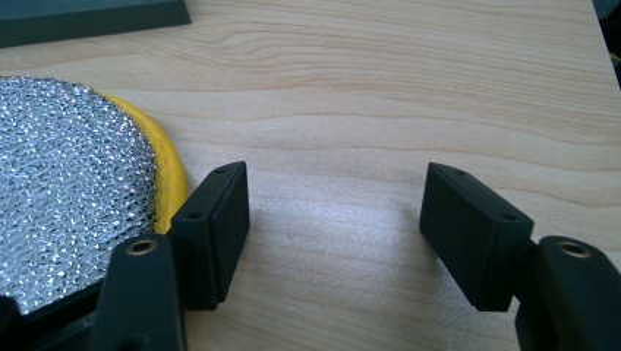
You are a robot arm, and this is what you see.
Prompt: is the spot at [132, 214] more distant from the lens than the spot at [63, 69]
Response: No

Prompt: Find the real distance, not the image one, between the spot at [276, 326] and the spot at [385, 154]. (Unit: inches)
Response: Approx. 2.8 in

Prompt: Say the depth of the spot at [506, 223]. (Unit: inches)
Response: Approx. 2.5 in

